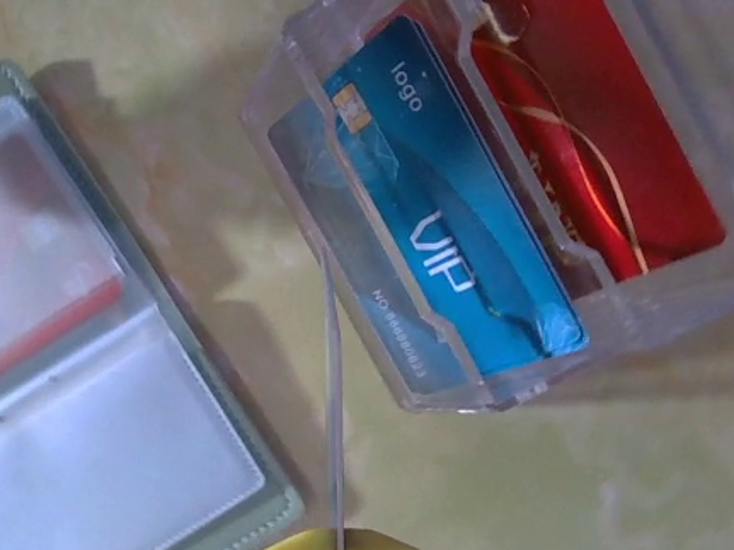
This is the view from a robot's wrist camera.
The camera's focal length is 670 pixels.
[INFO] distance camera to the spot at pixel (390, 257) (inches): 7.2
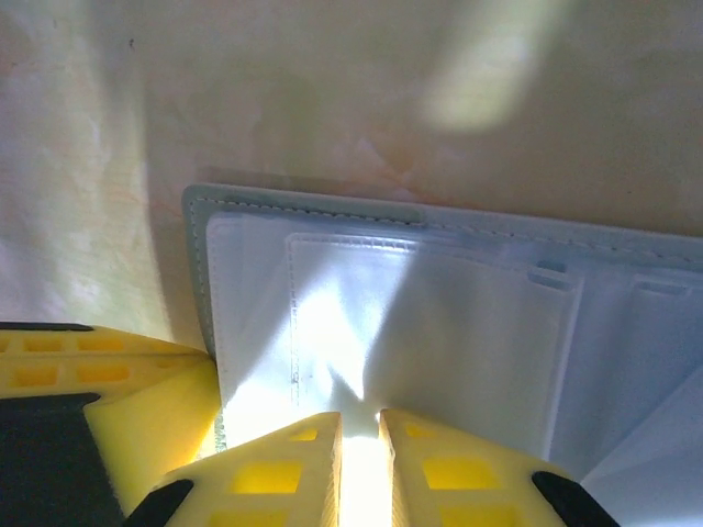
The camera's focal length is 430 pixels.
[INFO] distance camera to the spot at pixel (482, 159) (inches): 2.9
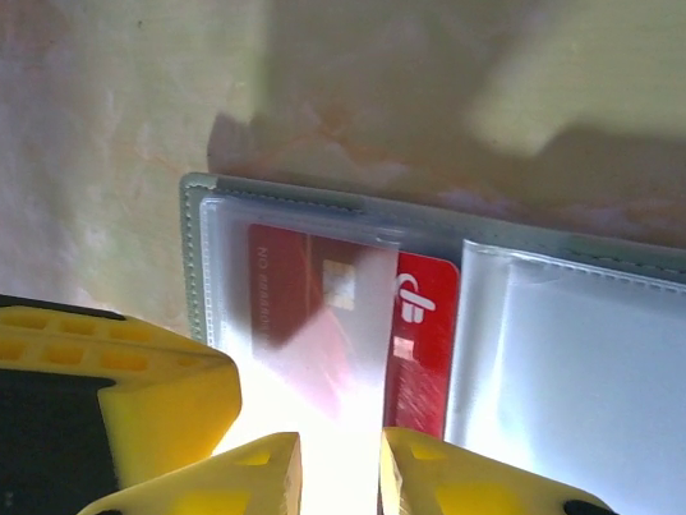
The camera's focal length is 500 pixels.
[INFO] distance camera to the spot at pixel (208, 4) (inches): 4.9
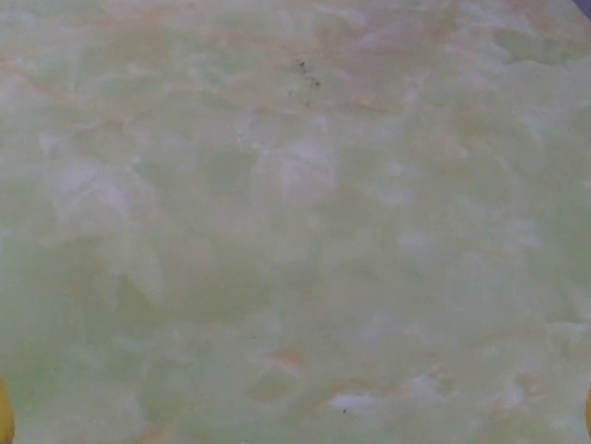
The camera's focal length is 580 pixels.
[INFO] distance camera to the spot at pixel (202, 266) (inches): 7.6
